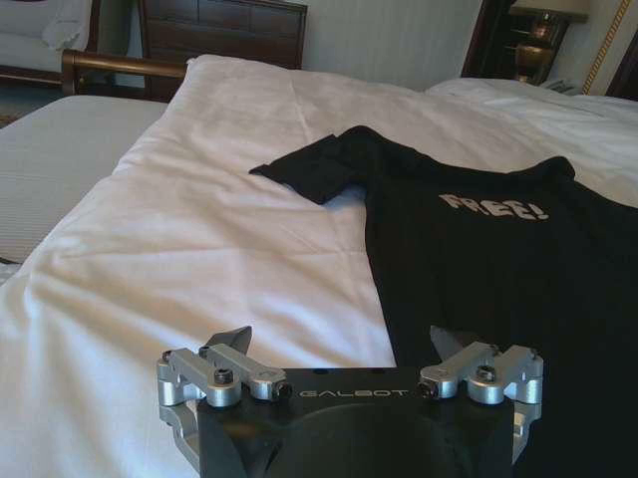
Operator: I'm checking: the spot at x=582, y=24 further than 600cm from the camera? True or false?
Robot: false
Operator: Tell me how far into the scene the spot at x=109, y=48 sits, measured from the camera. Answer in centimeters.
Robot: The depth is 268.2cm.
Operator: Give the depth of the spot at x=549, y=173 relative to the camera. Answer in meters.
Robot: Somewhere near 0.704m.
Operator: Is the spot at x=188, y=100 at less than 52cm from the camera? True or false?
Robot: false
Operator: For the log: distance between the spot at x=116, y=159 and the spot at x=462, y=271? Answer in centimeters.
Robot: 91.5cm
